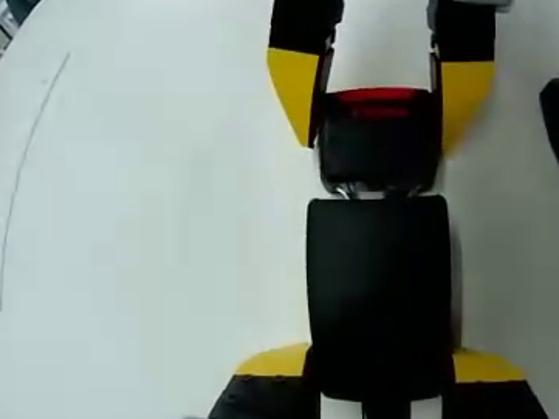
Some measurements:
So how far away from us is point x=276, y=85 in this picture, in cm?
Looks like 12.4 cm.
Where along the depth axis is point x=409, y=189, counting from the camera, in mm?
123 mm from the camera.
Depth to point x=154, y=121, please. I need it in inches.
Around 7.8 in.
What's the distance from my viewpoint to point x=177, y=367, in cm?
Roughly 14.8 cm.
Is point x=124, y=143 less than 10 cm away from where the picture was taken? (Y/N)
N
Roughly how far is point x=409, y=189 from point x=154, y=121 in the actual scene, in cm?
I get 16.2 cm.
